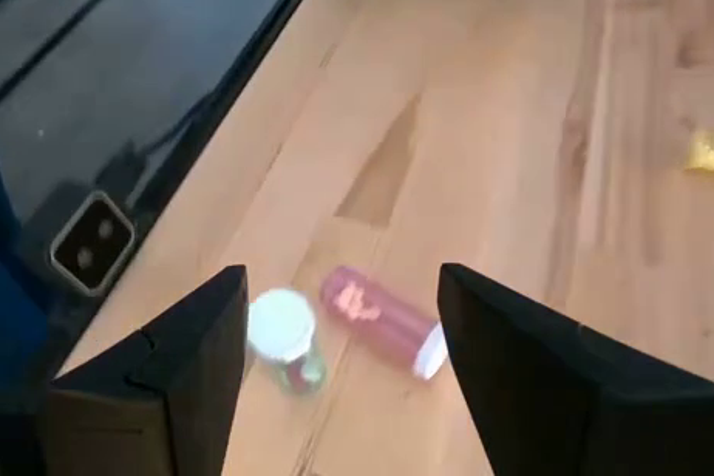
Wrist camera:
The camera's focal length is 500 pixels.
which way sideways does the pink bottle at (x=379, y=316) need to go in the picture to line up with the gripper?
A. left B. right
A.
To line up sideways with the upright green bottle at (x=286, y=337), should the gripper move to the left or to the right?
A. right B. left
B.
